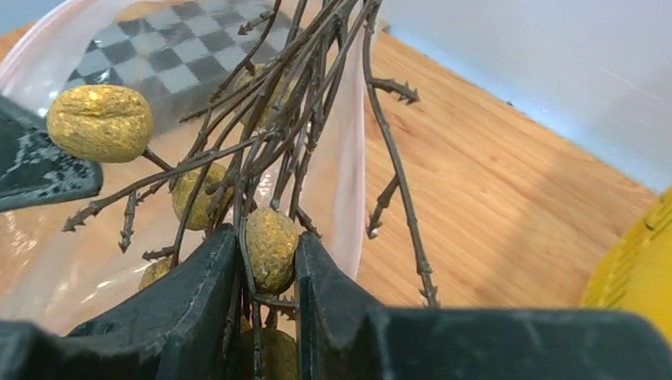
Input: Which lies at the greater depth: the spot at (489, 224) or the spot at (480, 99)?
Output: the spot at (480, 99)
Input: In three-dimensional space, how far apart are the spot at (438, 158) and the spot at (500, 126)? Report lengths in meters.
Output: 0.107m
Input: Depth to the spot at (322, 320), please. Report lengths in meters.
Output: 0.078m
